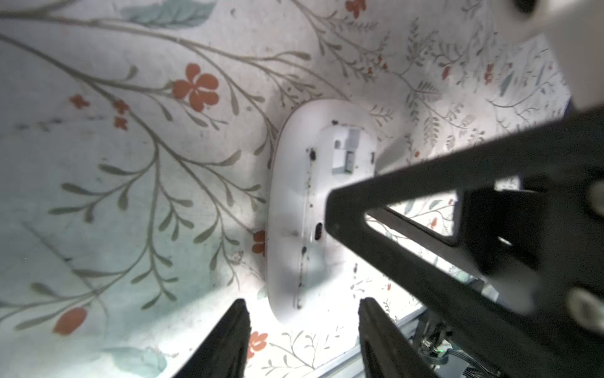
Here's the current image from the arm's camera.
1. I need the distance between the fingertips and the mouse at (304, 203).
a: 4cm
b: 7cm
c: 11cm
a
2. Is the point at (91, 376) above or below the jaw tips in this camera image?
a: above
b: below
b
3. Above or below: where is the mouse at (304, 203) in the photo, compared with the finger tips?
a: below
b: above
b
